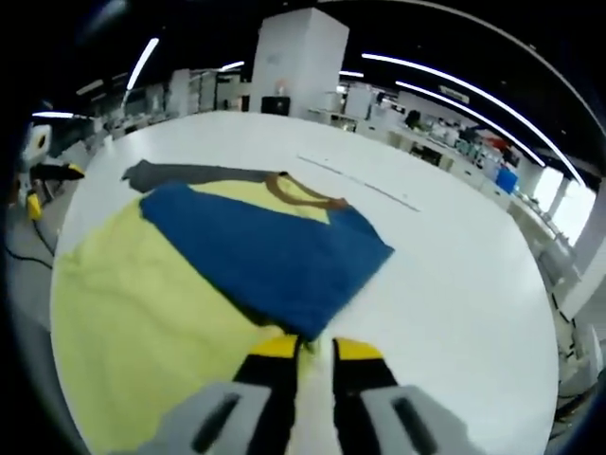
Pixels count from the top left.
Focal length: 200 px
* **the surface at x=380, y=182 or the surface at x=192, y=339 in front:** the surface at x=192, y=339
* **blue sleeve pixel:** x=269, y=256
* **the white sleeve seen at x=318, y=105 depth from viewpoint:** not in frame
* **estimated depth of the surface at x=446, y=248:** 25 cm
